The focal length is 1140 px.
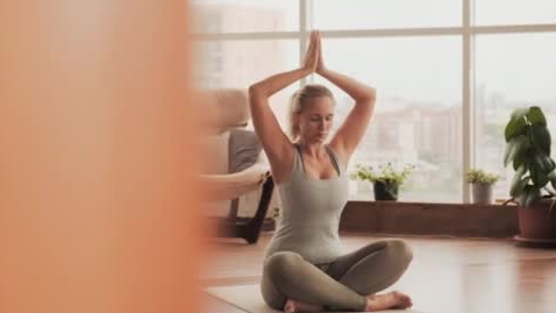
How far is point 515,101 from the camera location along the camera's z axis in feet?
25.8

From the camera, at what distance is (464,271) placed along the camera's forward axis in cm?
578

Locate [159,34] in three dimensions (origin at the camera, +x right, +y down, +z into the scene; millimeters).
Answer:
(-45, -46, 429)

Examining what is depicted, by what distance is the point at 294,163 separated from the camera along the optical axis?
4.56 meters

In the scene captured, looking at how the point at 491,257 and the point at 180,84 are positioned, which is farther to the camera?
the point at 491,257

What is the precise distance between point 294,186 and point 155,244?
4105mm

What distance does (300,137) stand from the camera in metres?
4.66

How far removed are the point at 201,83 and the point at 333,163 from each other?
4.22 meters

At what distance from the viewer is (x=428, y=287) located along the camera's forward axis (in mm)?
5210

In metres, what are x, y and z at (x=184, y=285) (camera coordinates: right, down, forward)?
(-0.04, 0.05, 0.43)

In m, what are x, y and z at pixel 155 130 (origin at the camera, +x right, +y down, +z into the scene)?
(-0.05, -0.01, 0.43)

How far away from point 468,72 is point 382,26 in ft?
2.37

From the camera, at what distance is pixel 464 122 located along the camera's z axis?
798 centimetres

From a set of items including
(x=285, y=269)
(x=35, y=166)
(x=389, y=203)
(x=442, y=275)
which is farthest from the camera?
(x=389, y=203)

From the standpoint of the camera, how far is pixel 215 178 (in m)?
0.45

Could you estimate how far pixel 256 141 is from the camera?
306 inches

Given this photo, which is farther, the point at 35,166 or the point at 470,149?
the point at 470,149

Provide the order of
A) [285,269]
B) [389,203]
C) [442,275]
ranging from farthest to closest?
[389,203], [442,275], [285,269]

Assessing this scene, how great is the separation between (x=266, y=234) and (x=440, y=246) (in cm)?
136

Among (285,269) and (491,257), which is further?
(491,257)

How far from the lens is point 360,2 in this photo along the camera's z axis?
8205 millimetres

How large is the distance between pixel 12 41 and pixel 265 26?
7.97m

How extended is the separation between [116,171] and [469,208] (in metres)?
7.34
